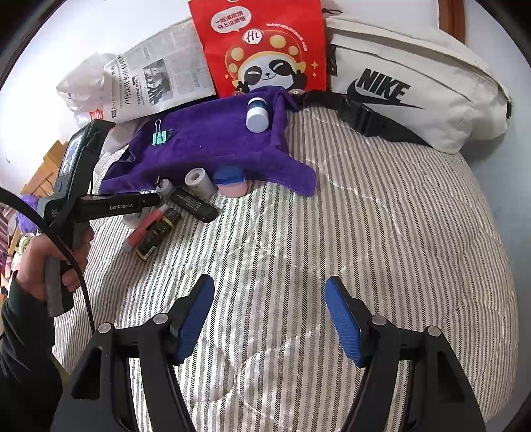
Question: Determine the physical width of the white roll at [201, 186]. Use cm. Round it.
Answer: 3 cm

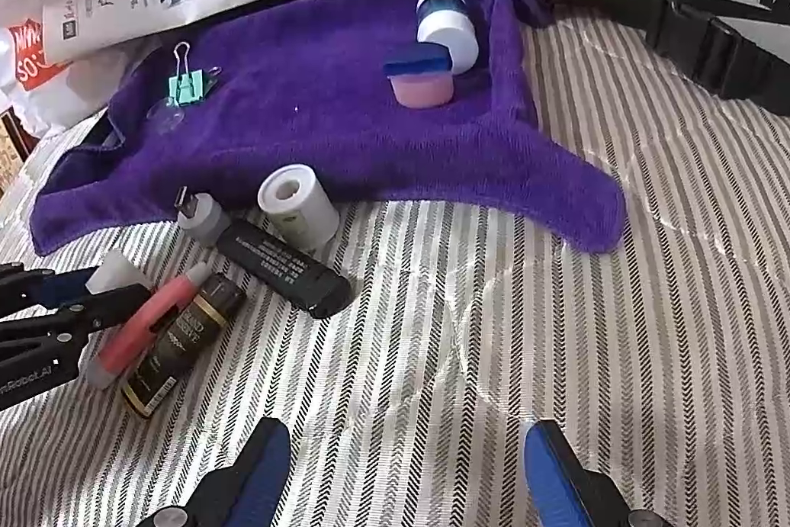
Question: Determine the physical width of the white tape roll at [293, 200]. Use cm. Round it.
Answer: 3 cm

